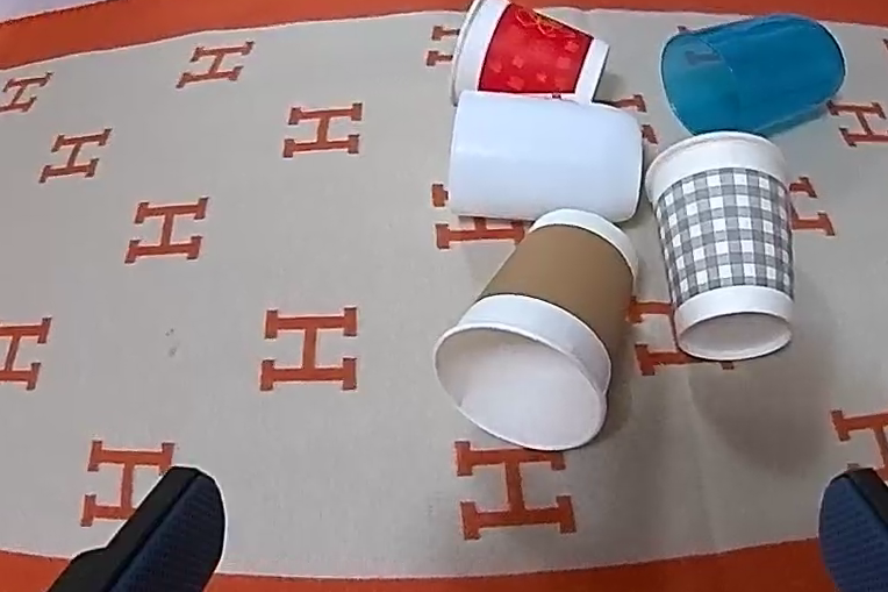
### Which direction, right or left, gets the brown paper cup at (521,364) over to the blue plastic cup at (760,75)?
Right

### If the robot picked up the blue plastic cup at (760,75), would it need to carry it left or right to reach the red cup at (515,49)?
Left

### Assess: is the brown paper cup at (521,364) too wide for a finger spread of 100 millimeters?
No

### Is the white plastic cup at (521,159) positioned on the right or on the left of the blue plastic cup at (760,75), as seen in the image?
Left

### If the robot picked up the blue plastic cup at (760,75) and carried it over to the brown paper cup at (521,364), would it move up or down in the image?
Down

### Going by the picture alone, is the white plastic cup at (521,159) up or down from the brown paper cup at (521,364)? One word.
Up

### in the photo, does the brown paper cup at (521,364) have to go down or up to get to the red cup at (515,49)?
Up

